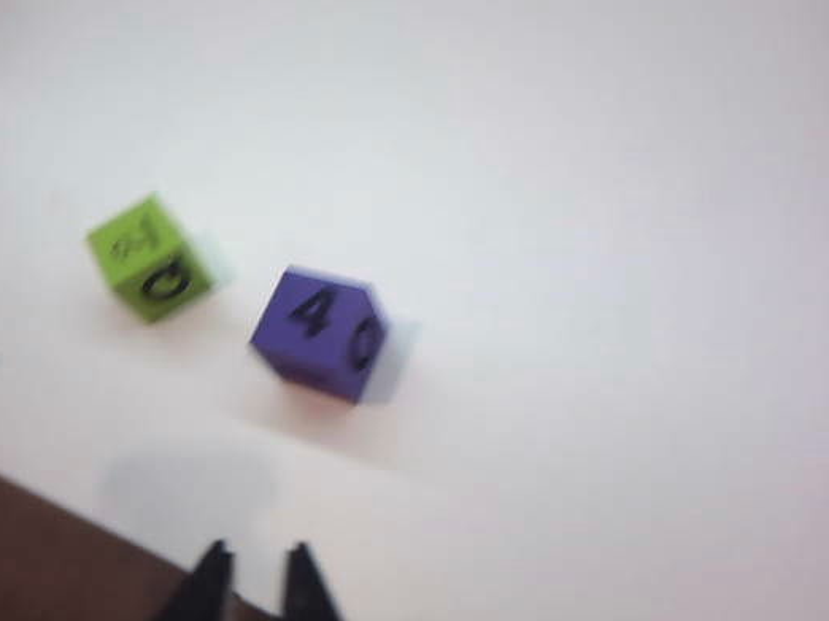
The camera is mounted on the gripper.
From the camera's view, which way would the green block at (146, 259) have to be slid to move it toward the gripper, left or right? Right
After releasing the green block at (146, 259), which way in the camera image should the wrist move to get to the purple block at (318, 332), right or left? Right
